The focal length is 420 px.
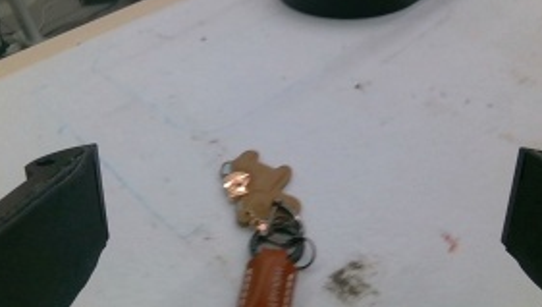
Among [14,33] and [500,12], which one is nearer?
[500,12]

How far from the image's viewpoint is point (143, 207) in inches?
9.33

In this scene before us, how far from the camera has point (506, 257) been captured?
7.87 inches

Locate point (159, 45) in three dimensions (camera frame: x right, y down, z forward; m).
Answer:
(-0.102, -0.099, 0.377)

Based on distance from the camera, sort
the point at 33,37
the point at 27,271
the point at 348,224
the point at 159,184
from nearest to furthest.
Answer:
1. the point at 27,271
2. the point at 348,224
3. the point at 159,184
4. the point at 33,37

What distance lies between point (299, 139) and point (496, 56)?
179 mm

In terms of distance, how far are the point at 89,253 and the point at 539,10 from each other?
0.429 meters

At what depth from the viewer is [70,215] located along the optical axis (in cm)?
7.6

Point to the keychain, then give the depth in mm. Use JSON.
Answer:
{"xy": [263, 242], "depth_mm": 212}

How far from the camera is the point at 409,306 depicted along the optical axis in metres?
0.186

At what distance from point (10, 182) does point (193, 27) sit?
0.216 meters

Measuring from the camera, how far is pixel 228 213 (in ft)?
0.754

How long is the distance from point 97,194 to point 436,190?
0.194 m

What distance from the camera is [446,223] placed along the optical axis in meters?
0.216

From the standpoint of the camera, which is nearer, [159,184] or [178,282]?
[178,282]

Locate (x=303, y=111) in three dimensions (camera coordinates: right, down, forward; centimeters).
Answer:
(2.3, -3.0, 29.3)

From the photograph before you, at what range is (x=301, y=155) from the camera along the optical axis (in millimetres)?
259

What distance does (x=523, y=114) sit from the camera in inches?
10.74
